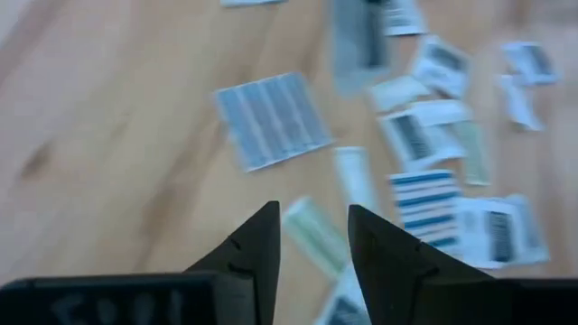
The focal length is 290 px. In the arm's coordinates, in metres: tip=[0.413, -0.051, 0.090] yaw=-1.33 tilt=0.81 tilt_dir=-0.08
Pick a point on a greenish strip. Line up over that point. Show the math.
Greenish strip: pixel (311, 236)
Spot straight below the gripper: (270, 244)
Gap right in the picture ≈ 0.026 m
Gap up in the picture ≈ 0.006 m
Picture right, in the arm's axes = (cos(yaw), sin(yaw)) = (cos(-1.33), sin(-1.33)) = (0.238, -0.971)
Picture up, in the arm's axes = (-sin(yaw), cos(yaw)) = (0.971, 0.238)
Move = gap right × picture right + gap up × picture up = 0.026 × (0.238, -0.971) + 0.006 × (0.971, 0.238) = (0.012, -0.024) m
Goal = tip + move = (0.413, -0.051) + (0.012, -0.024) = (0.425, -0.075) m
Distance to move = √(0.012² + (-0.024)²) = 0.027 m
Lined up to begin with (within 0.02 m)? 0.027 ≥ 0.02, so no
